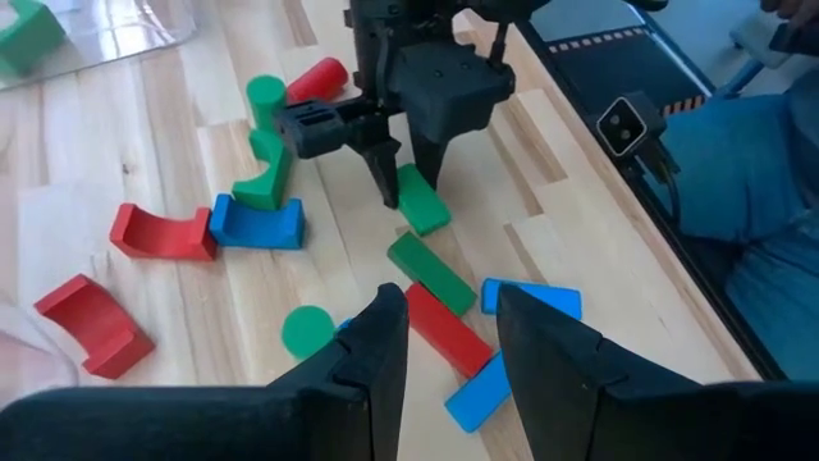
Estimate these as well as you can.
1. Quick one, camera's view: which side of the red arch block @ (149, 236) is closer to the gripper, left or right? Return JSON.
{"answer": "right"}
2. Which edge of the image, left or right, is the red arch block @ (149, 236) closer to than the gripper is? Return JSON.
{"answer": "left"}
